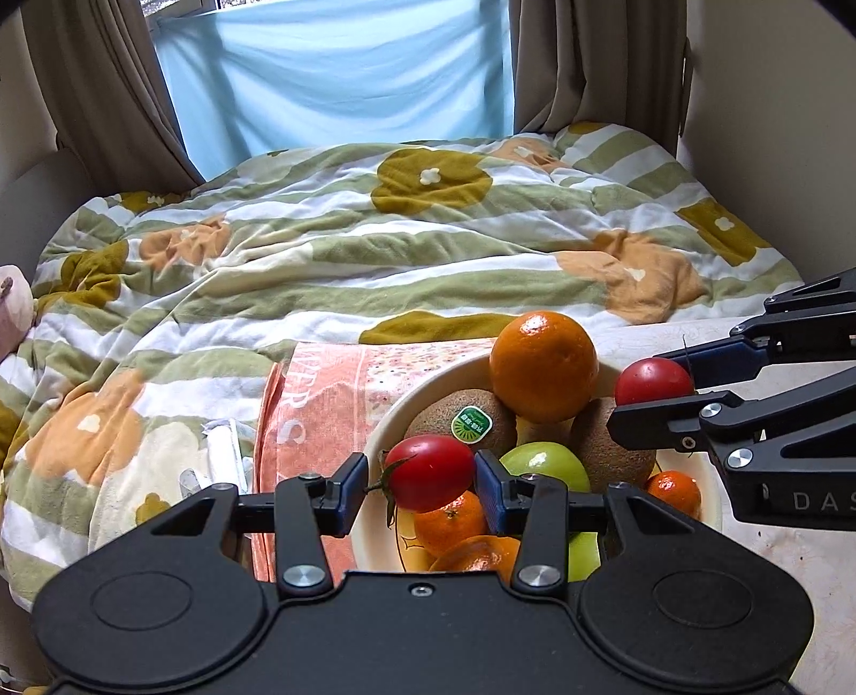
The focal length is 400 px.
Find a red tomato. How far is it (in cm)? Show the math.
Location: (429, 472)
Edge pixels: (427, 434), (427, 512)
Span in the image = 512 - 434 = 78 px
Actual span ≈ 3.0 cm
Depth = focal length × actual span / span in the image = 400 × 3.0 / 78 = 15.4 cm
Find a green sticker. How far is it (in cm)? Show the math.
Location: (464, 425)
Edge pixels: (456, 413), (484, 437)
Span in the image = √((484 - 456)² + (437 - 413)²) = 37 px
Actual span ≈ 1.9 cm
Depth = focal length × actual span / span in the image = 400 × 1.9 / 37 = 20.5 cm
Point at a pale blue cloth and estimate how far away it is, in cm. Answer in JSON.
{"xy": [337, 70], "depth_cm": 100.9}
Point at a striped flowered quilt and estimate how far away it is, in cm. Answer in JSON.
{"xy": [375, 241], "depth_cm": 68.2}
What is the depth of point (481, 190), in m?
0.73
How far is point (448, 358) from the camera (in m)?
0.31
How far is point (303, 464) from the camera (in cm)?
23.9
